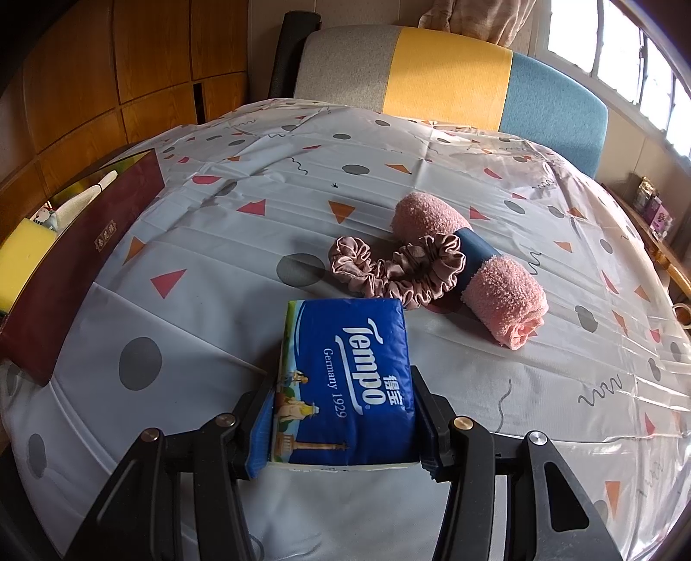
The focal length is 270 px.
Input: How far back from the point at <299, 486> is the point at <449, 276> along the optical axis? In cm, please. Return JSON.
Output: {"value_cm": 4.5}
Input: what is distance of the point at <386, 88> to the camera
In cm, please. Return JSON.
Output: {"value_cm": 65.6}
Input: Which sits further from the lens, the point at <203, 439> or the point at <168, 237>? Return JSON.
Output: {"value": "point at <168, 237>"}
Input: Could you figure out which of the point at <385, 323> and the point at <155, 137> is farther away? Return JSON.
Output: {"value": "point at <155, 137>"}
